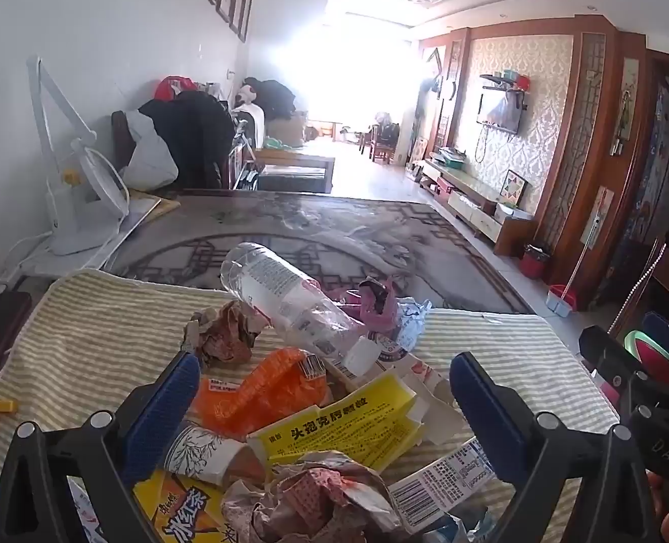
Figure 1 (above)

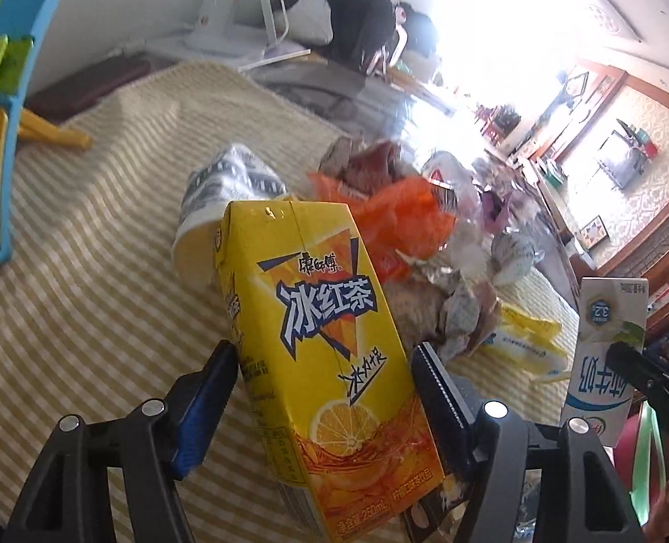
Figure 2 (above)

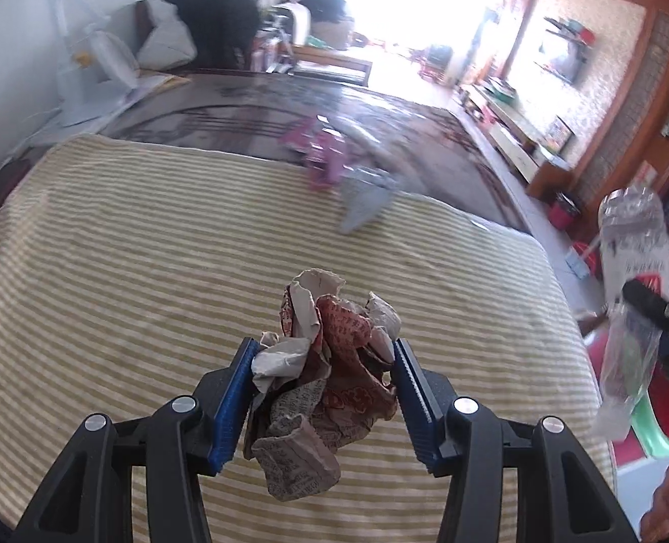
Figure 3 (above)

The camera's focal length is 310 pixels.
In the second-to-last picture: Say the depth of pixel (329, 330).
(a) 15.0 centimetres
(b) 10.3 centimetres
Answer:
(b) 10.3 centimetres
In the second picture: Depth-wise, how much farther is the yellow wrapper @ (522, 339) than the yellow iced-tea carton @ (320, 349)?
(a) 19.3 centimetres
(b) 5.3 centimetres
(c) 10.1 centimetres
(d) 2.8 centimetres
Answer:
(c) 10.1 centimetres
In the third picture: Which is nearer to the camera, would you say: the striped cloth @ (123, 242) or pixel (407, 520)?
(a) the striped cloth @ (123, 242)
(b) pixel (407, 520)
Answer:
(b) pixel (407, 520)
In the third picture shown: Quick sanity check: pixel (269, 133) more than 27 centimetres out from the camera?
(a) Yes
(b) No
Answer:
(a) Yes
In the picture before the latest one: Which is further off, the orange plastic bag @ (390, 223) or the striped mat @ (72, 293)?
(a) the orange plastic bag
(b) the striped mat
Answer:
(a) the orange plastic bag
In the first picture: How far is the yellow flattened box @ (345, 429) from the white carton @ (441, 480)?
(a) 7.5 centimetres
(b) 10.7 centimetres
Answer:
(a) 7.5 centimetres
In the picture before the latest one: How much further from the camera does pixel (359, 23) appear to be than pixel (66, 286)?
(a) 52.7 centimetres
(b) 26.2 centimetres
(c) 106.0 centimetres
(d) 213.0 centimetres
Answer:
(a) 52.7 centimetres
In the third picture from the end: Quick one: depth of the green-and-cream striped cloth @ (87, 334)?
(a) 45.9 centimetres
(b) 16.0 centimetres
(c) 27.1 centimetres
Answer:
(c) 27.1 centimetres
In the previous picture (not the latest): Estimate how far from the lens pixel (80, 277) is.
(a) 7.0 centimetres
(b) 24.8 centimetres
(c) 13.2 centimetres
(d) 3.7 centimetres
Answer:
(c) 13.2 centimetres
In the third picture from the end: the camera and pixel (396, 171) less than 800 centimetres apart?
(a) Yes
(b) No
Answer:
(a) Yes
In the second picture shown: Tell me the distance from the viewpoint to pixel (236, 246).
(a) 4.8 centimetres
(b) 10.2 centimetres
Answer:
(b) 10.2 centimetres
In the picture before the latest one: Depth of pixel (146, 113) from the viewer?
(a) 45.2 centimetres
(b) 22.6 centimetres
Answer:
(b) 22.6 centimetres
